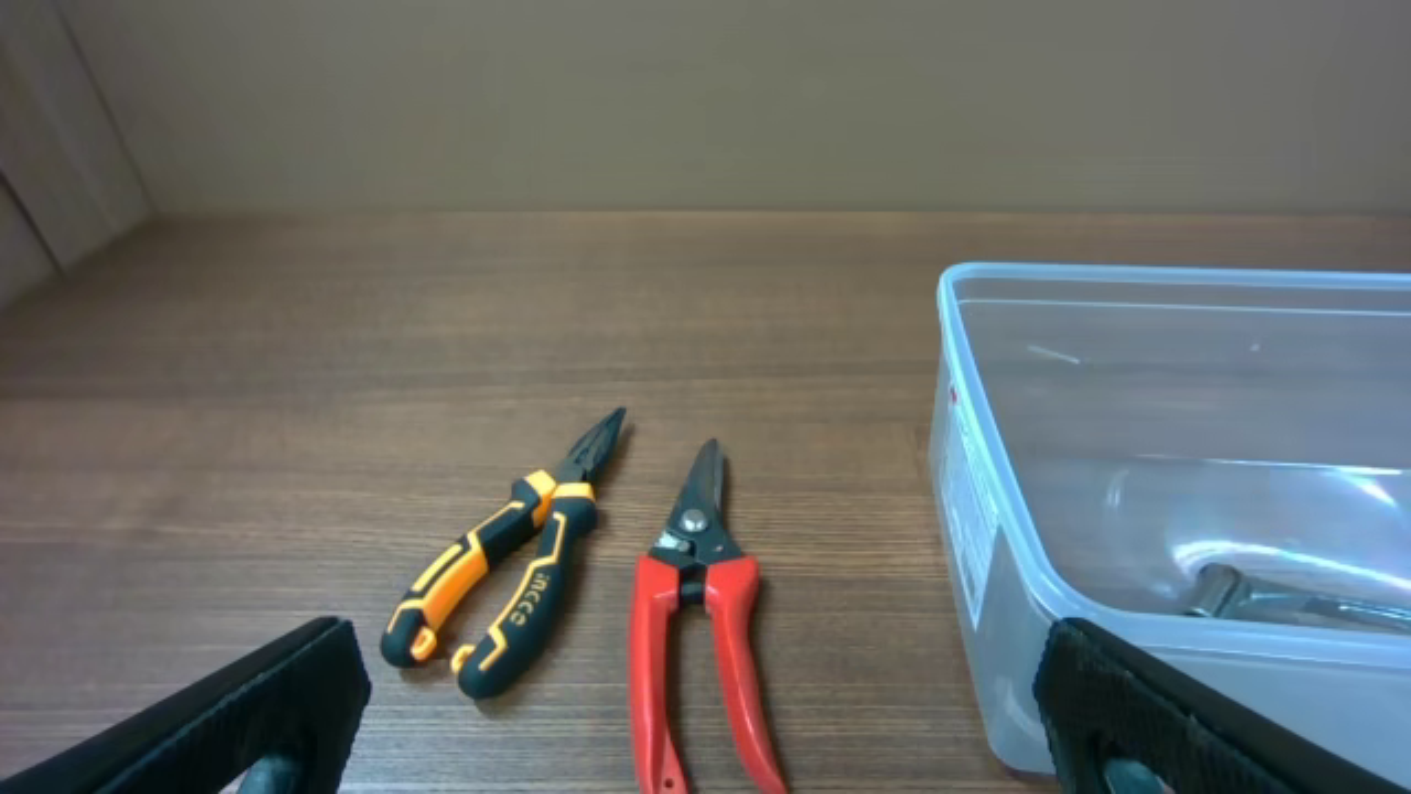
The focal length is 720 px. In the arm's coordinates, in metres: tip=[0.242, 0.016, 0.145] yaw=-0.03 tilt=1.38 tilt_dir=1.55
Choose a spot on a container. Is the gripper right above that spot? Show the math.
Container: at (1173, 422)
Where the gripper would land: below the image
Gap right in the image ≈ 0.215 m
Gap up in the image ≈ 0.205 m
Image right, in the arm's axes = (cos(yaw), sin(yaw)) = (cos(-0.03), sin(-0.03)) = (1.000, -0.030)
Image up, in the arm's axes = (-sin(yaw), cos(yaw)) = (0.030, 1.000)
Move = gap right · image right + gap up · image up = 0.215 · (1.000, -0.030) + 0.205 · (0.030, 1.000) = (0.221, 0.199) m
Goal = tip + move = (0.242, 0.016) + (0.221, 0.199) = (0.463, 0.215) m
Distance to move = √(0.221² + 0.199²) = 0.297 m
Lined up (within 0.02 m)? 0.297 ≥ 0.02, so no
